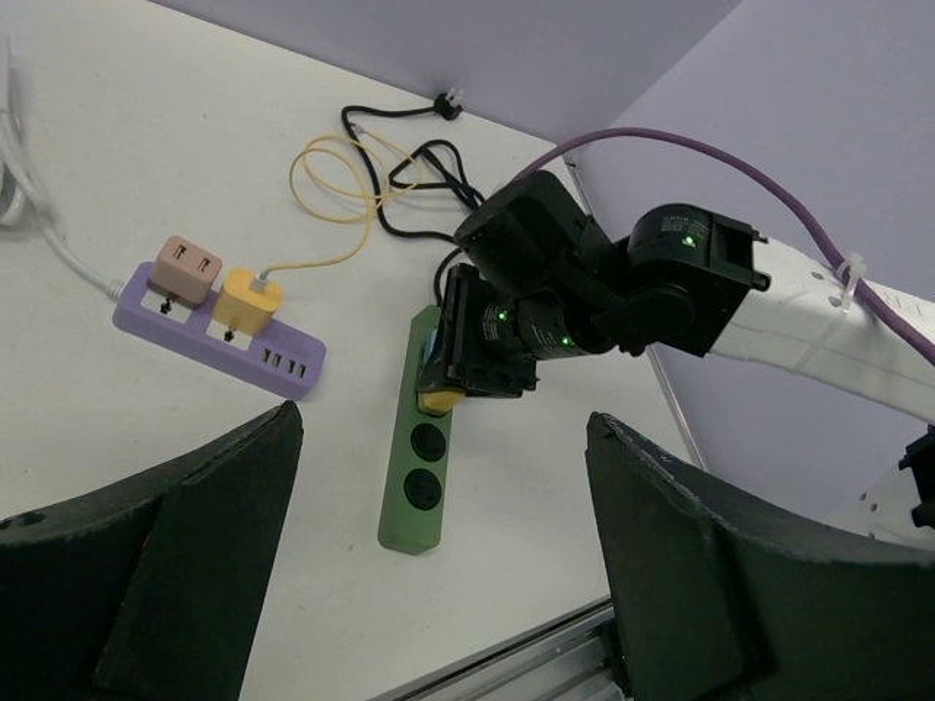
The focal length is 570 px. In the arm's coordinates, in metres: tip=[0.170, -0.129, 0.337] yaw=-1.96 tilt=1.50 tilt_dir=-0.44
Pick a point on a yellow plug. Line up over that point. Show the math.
Yellow plug: at (249, 303)
Where the gripper would land: (156, 605)
Offset right in the image ≈ -0.010 m, ignoring height (the point only appears right of the landing spot because of the viewpoint)
Offset up in the image ≈ 0.201 m
Image right, in the arm's axes = (cos(yaw), sin(yaw)) = (cos(-1.96), sin(-1.96)) = (-0.379, -0.925)
Image up, in the arm's axes = (-sin(yaw), cos(yaw)) = (0.925, -0.379)
Move = offset right × image right + offset up × image up = -0.010 × (-0.379, -0.925) + 0.201 × (0.925, -0.379) = (0.190, -0.067) m
Target = tip + move = (0.170, -0.129) + (0.190, -0.067) = (0.360, -0.196) m
Length of the move = √(0.190² + (-0.067)²) = 0.201 m
Lined up before the move (within 0.02 m)? 0.201 ≥ 0.02, so no
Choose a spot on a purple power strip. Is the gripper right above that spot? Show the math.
Purple power strip: at (281, 361)
Where the gripper would land: (156, 605)
Offset right in the image ≈ 0.035 m
Offset up in the image ≈ 0.187 m
Image right, in the arm's axes = (cos(yaw), sin(yaw)) = (cos(-1.96), sin(-1.96)) = (-0.379, -0.925)
Image up, in the arm's axes = (-sin(yaw), cos(yaw)) = (0.925, -0.379)
Move = offset right × image right + offset up × image up = 0.035 × (-0.379, -0.925) + 0.187 × (0.925, -0.379) = (0.160, -0.103) m
Target = tip + move = (0.170, -0.129) + (0.160, -0.103) = (0.330, -0.232) m
Length of the move = √(0.160² + (-0.103)²) = 0.190 m
Lined up (within 0.02 m)? 0.190 ≥ 0.02, so no
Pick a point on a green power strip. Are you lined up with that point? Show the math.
Green power strip: at (414, 495)
Where the gripper would land: (156, 605)
Offset right in the image ≈ 0.169 m
Offset up in the image ≈ 0.104 m
Image right, in the arm's axes = (cos(yaw), sin(yaw)) = (cos(-1.96), sin(-1.96)) = (-0.379, -0.925)
Image up, in the arm's axes = (-sin(yaw), cos(yaw)) = (0.925, -0.379)
Move = offset right × image right + offset up × image up = 0.169 × (-0.379, -0.925) + 0.104 × (0.925, -0.379) = (0.032, -0.196) m
Target = tip + move = (0.170, -0.129) + (0.032, -0.196) = (0.202, -0.325) m
Length of the move = √(0.032² + (-0.196)²) = 0.199 m
Lined up (within 0.02 m)? 0.199 ≥ 0.02, so no
